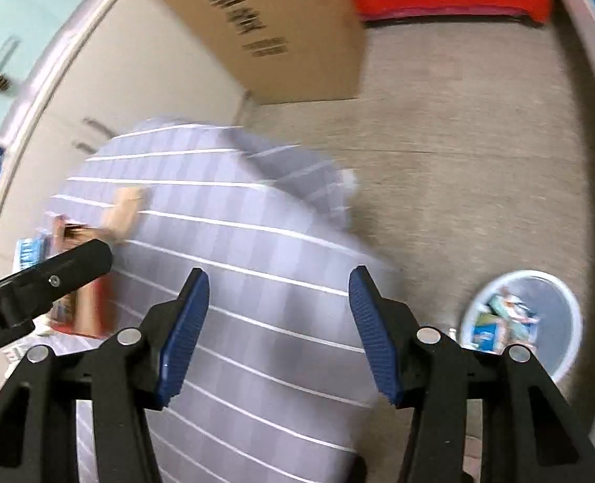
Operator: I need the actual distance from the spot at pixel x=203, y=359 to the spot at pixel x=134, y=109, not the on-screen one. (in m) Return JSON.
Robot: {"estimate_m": 0.849}
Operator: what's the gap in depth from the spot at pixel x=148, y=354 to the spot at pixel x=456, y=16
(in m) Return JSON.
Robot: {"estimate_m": 0.889}
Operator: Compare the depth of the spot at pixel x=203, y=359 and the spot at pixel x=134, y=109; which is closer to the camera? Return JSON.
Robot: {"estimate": "spot at pixel x=203, y=359"}
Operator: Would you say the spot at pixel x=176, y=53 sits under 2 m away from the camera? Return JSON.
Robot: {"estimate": true}
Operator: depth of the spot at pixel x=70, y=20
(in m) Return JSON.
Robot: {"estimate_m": 0.595}
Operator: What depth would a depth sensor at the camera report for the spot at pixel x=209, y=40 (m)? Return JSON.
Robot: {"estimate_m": 0.921}
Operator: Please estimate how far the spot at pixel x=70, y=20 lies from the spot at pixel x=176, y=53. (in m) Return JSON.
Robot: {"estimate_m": 0.387}
